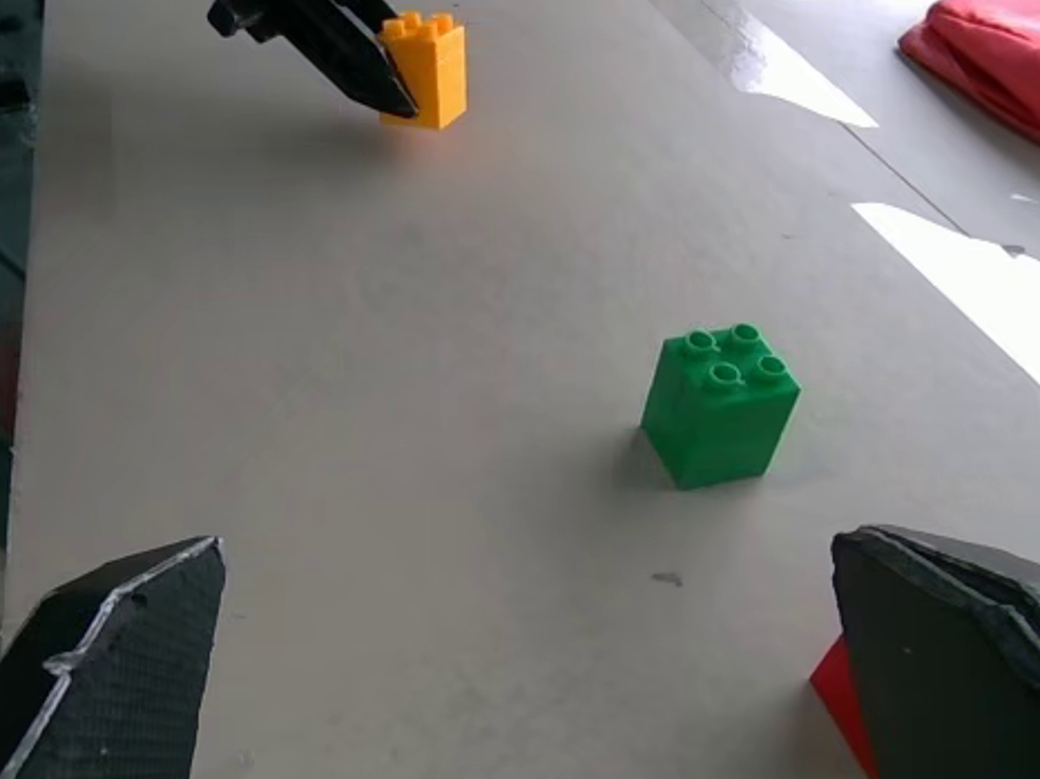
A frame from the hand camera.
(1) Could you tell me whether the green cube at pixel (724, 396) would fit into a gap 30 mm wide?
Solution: no
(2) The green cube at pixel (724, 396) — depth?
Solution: It's about 25.4 cm away.
